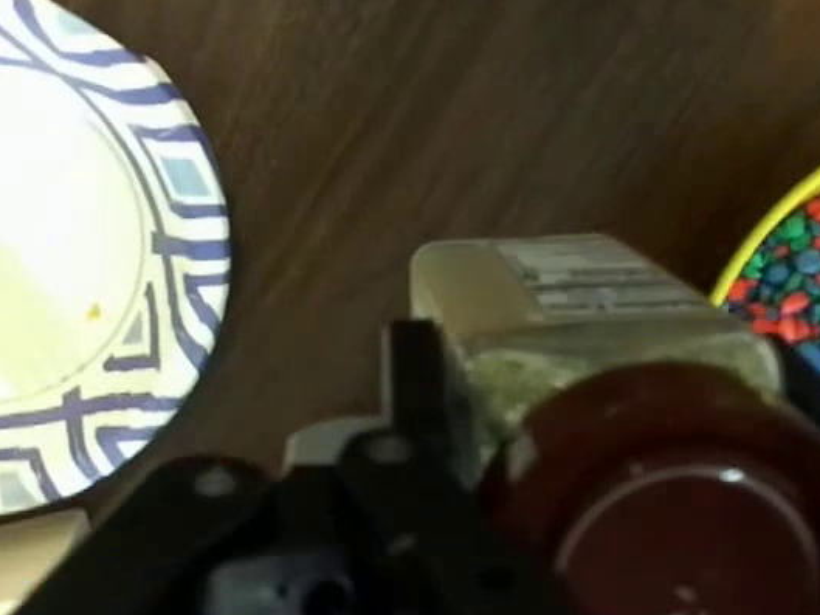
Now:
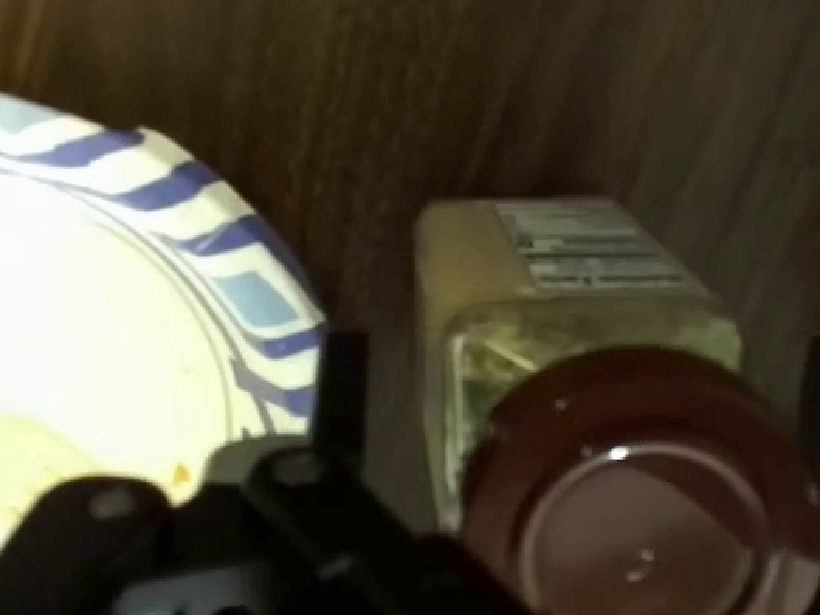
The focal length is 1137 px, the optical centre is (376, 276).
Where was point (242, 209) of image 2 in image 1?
[191, 120]
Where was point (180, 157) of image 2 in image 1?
[163, 78]
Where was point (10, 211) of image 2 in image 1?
[34, 100]
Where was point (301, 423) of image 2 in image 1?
[194, 266]
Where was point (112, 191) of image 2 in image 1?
[115, 88]
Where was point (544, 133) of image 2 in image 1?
[387, 141]
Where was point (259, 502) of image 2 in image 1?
on the gripper
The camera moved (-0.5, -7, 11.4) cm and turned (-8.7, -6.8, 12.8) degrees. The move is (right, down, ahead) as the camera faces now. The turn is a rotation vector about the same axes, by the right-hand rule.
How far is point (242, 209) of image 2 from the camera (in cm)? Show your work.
Match in image 1: (191, 120)
Lens distortion: small
With the camera's turn undone = (191, 120) rotated by (8.7, 6.8, -12.8) degrees = (273, -25)
Shift in y = -25 - 209 = -234 px
Pixels from centre = -25 - 276 = -301 px
Depth = (focal length * move down - pixels from centre * move ahead) / shift = (1137 * (-7) - (-301) * 11.4) / (-234) = (-7959 - (-3431.4)) / (-234) = -4527.6 / (-234) = 19.3 cm
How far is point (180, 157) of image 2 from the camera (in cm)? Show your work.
Match in image 1: (163, 78)
Lens distortion: small
With the camera's turn undone = (163, 78) rotated by (8.7, 6.8, -12.8) degrees = (236, -61)
Shift in y = -61 - 157 = -218 px
Pixels from centre = -61 - 276 = -337 px
Depth = (focal length * move down - pixels from centre * move ahead) / shift = (1137 * (-7) - (-337) * 11.4) / (-218) = (-7959 - (-3841.8)) / (-218) = -4117.2 / (-218) = 18.9 cm
